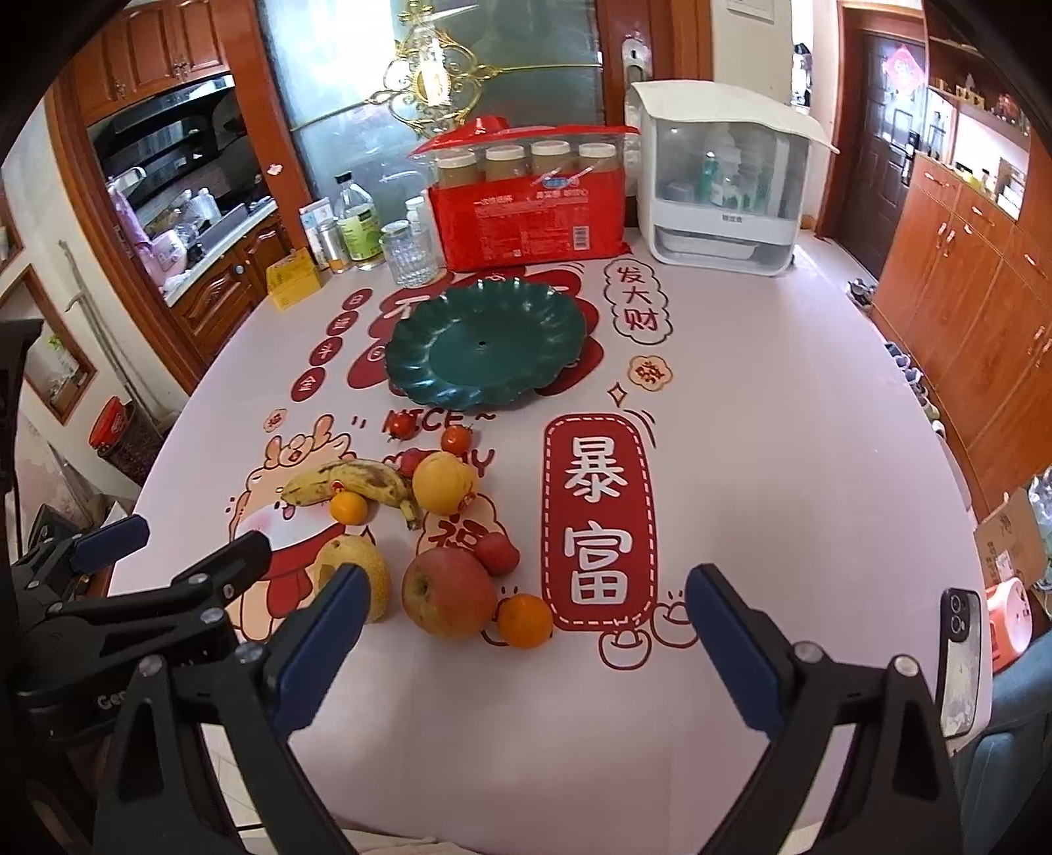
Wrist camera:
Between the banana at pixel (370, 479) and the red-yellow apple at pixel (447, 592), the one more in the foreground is the red-yellow apple.
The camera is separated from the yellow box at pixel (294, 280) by 60.9 centimetres.
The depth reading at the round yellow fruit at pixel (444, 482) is 31.2 centimetres.
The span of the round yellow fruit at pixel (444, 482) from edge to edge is 5.2 centimetres.
